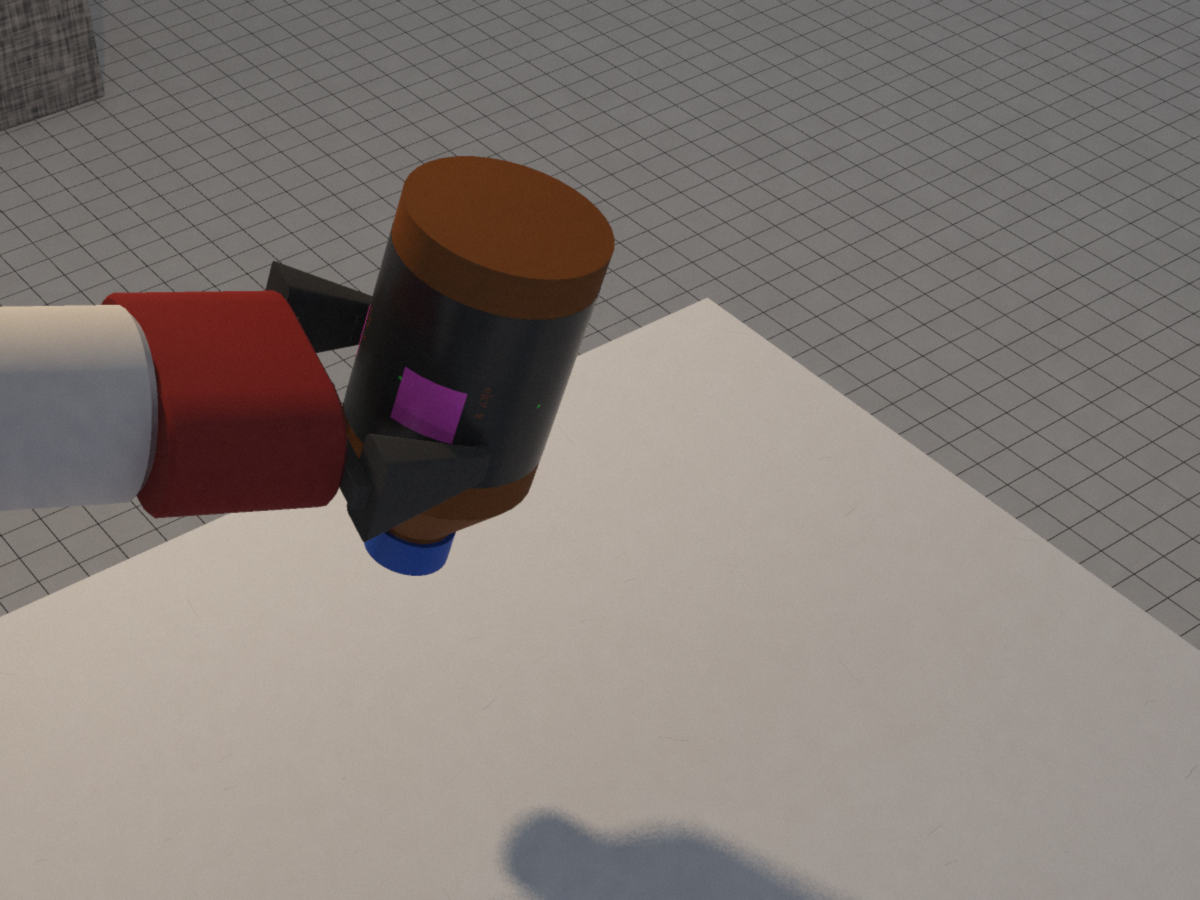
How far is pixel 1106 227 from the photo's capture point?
275.8cm

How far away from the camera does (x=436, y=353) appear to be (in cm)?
65.4

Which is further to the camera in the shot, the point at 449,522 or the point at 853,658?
the point at 853,658

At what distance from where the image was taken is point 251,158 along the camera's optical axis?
290.6 cm

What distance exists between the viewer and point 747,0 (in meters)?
3.257

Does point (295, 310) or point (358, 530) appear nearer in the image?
point (358, 530)

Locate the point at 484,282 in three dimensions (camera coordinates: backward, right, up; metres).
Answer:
(-0.636, -0.035, 0.050)

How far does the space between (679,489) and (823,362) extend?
5.441 feet

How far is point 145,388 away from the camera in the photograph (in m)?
0.617

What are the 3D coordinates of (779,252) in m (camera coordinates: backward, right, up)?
(-2.718, 0.230, 0.253)

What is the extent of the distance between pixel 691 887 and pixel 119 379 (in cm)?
26.9

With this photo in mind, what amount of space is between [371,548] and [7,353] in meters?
0.168

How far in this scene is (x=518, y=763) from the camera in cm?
77.7

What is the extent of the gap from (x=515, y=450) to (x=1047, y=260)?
2118mm

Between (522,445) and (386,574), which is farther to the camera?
(386,574)

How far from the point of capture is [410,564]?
0.725m

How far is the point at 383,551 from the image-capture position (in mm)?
725
